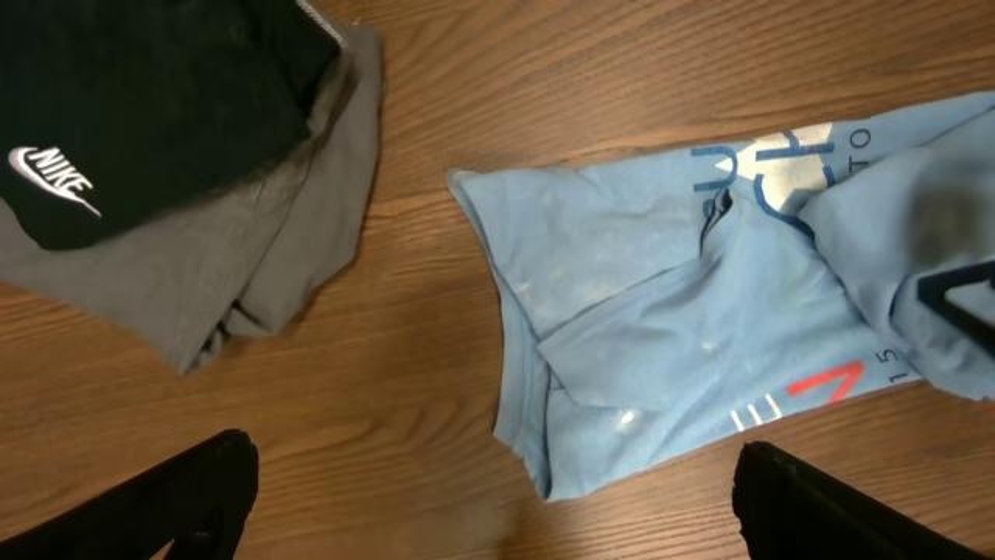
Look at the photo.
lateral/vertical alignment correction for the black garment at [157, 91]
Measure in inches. left: 6.8 inches and up: 1.9 inches
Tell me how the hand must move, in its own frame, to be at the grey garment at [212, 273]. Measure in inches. left: 6.9 inches, down: 2.3 inches and forward: 8.1 inches
